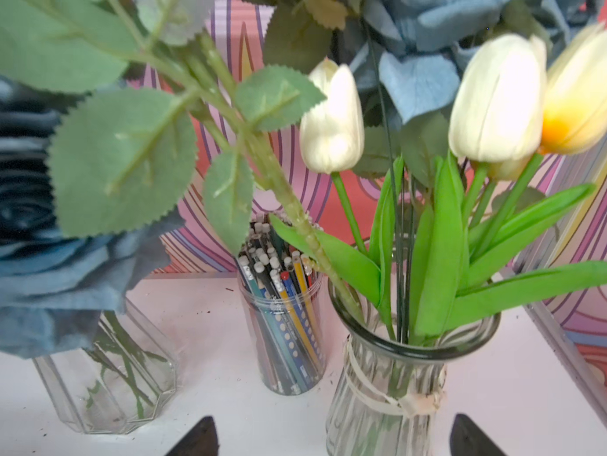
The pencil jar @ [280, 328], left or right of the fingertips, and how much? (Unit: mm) Left by 57mm.
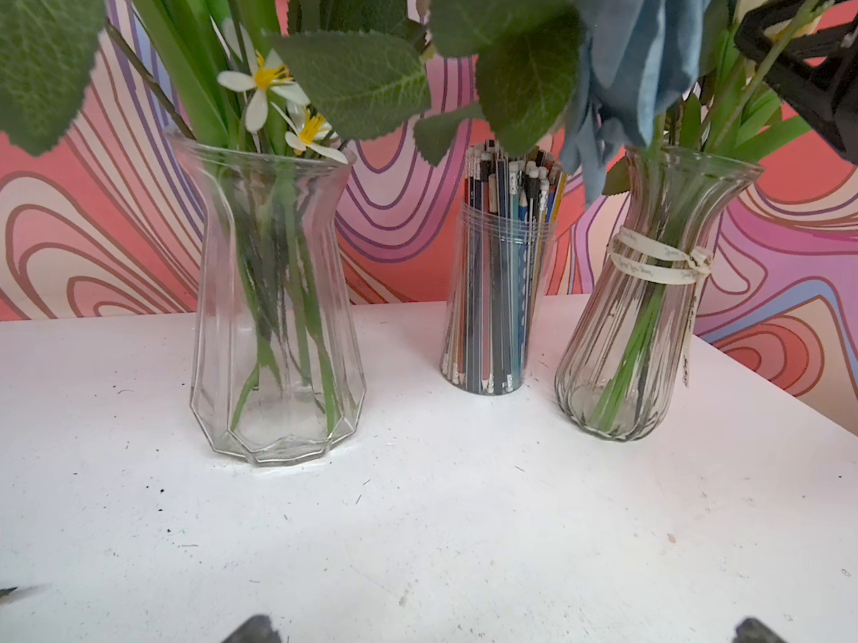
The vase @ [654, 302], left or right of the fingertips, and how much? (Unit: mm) Right by 119mm.
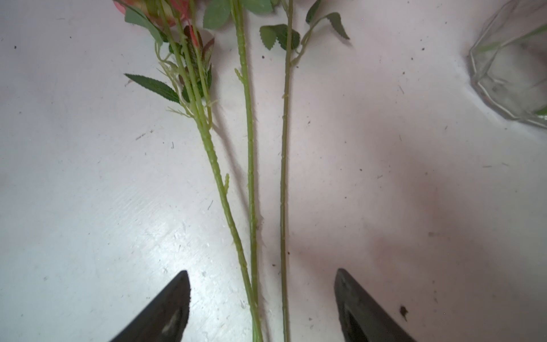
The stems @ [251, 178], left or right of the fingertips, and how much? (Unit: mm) Left by 12mm.
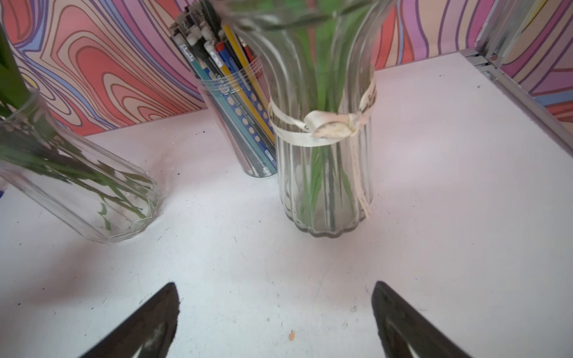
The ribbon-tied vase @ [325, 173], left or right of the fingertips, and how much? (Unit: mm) Right by 37mm.
